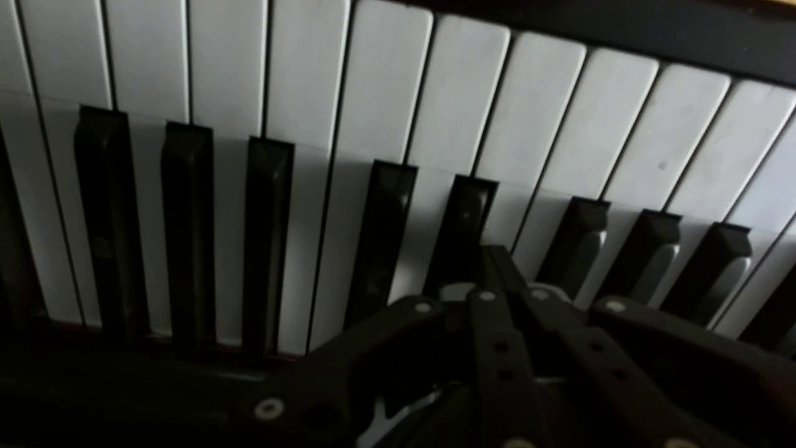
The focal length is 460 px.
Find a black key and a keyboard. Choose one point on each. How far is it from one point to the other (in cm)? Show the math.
Black key: pixel (463, 217), depth ~ 15.5 cm
Keyboard: pixel (388, 81), depth ~ 13.9 cm
Gap across the image ~ 4.8 cm
Depth gap = 15.5 - 13.9 = 1.6 cm
Straight-line distance = sqrt(gap across the image**2 + depth gap**2) = sqrt(4.8**2 + 1.6**2) = 5.1 cm
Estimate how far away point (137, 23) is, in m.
0.133
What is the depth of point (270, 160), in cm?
14.7
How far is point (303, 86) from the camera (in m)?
0.141
